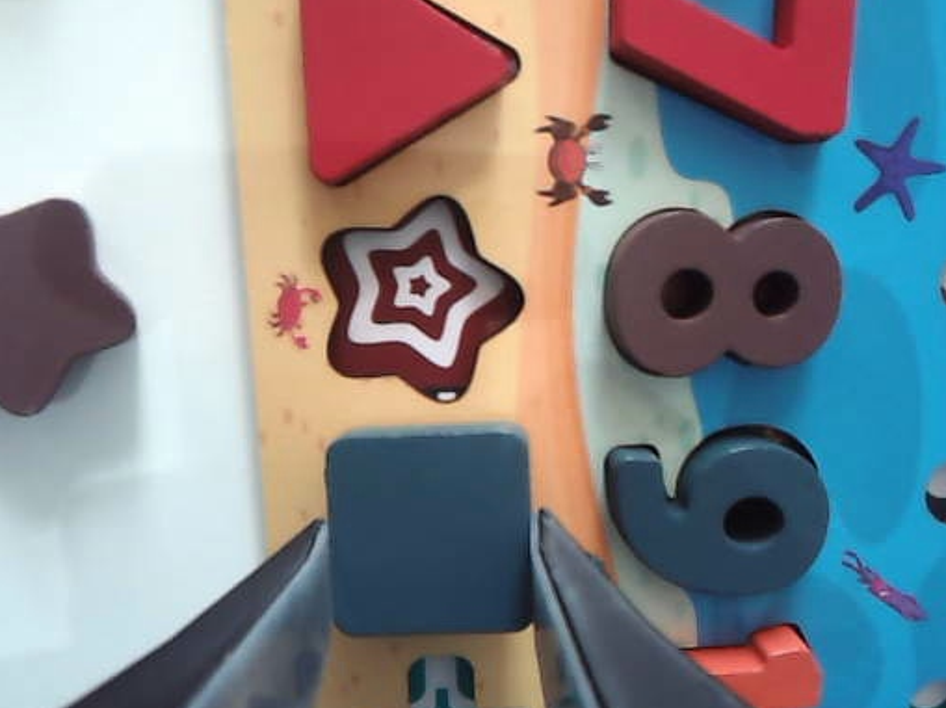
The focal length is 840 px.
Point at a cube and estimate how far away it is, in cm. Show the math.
Location: (430, 528)
Edge pixels: (426, 428), (432, 633)
Size in the image = √((432 − 426)² + (633 − 428)²) = 205 px
True size ≈ 3.3 cm
Depth = focal length × true size / size in the image = 840 × 3.3 / 205 = 13.5 cm
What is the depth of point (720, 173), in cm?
14.4
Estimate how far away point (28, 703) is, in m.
0.147
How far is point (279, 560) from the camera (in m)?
0.120
